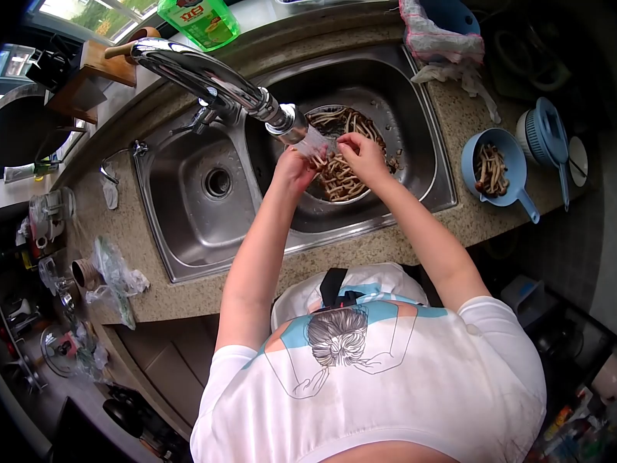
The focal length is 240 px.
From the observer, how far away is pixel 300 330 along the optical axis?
0.238 metres

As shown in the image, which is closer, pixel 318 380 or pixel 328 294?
pixel 318 380

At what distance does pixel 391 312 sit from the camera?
23.4 cm

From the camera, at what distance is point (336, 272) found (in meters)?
0.426

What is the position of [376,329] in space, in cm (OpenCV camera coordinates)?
(6.7, 9.9, 22.0)

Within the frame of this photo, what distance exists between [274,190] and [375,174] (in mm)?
173

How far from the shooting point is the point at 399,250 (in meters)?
0.498

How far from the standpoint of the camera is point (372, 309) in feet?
0.805

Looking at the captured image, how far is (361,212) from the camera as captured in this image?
64.4 centimetres

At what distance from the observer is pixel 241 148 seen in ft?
1.679

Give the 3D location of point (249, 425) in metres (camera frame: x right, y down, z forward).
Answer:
(-0.056, 0.174, 0.156)

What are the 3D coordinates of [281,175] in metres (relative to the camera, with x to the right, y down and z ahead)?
(-0.048, -0.098, 0.409)

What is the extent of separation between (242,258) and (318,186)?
0.307m

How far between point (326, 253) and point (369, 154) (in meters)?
0.233

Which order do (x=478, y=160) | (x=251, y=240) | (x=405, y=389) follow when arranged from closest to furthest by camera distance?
(x=405, y=389) < (x=251, y=240) < (x=478, y=160)

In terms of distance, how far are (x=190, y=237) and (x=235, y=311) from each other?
0.491 metres

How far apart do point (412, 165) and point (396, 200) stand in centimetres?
35.4

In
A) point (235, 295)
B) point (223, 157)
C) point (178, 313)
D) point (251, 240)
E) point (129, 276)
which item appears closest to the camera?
point (235, 295)

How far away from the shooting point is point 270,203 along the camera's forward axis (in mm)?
397

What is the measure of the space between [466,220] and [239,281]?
1.634 ft

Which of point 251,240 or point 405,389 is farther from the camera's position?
point 251,240

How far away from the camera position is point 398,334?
206 millimetres

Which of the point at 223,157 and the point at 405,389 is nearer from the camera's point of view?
the point at 405,389
